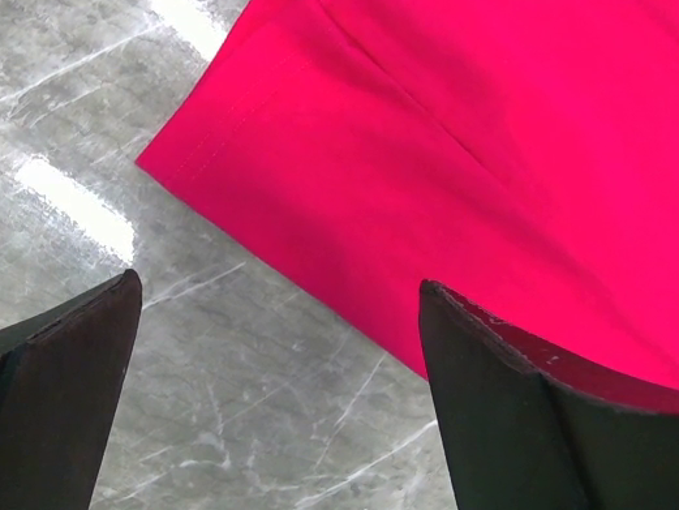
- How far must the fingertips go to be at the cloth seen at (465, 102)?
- 5.4 in
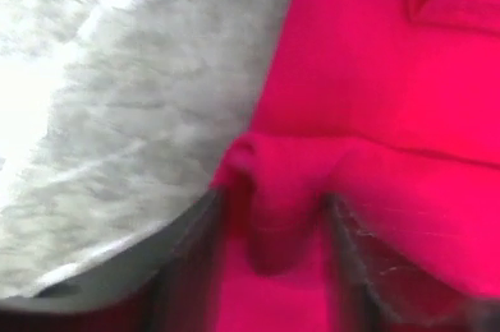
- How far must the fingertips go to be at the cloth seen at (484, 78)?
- 3.4 in
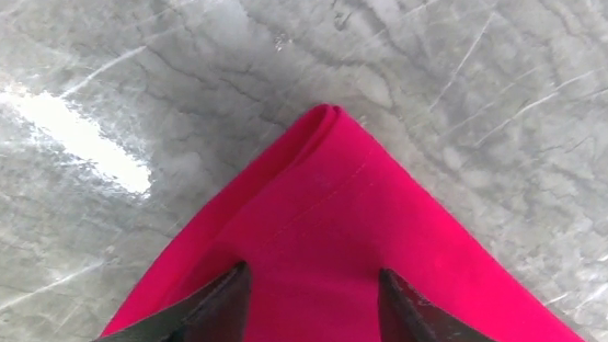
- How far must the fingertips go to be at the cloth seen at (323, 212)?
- 0.9 in
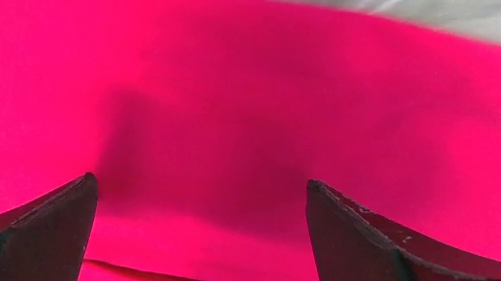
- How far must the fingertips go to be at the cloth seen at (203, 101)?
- 1.3 in
